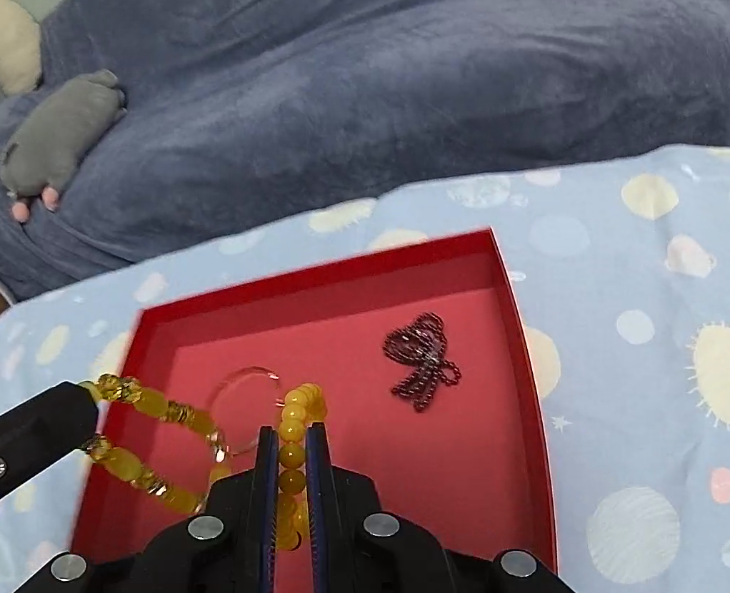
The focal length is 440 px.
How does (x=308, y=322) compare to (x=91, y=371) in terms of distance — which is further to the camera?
(x=91, y=371)

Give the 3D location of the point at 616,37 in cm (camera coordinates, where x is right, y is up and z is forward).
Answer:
(44.9, 44.5, 57.4)

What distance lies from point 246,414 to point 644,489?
0.232 metres

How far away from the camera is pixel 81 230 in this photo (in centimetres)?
85.1

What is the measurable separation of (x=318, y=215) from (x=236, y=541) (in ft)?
1.077

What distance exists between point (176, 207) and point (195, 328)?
0.604m

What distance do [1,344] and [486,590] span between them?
63.2 cm

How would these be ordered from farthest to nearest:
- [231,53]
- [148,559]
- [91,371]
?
[231,53] > [91,371] > [148,559]

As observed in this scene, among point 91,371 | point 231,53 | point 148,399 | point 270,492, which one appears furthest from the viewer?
point 231,53

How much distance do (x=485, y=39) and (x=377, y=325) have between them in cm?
61.7

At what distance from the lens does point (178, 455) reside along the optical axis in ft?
0.835

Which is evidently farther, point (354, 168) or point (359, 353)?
point (354, 168)

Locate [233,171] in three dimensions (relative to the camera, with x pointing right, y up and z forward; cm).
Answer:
(-23.3, 23.2, 76.3)

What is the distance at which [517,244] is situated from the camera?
28.8 centimetres

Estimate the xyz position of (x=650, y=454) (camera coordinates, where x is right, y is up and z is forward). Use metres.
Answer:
(0.145, -0.072, 0.175)

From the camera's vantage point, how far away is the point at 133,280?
16.38 inches

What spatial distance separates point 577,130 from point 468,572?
0.762 metres

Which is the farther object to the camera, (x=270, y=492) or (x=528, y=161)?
(x=528, y=161)

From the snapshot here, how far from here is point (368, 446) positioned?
0.742 ft

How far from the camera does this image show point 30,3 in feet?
3.410

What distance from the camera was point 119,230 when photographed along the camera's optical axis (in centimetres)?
84.5

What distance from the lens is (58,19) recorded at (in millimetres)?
1032

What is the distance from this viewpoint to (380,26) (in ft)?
2.576
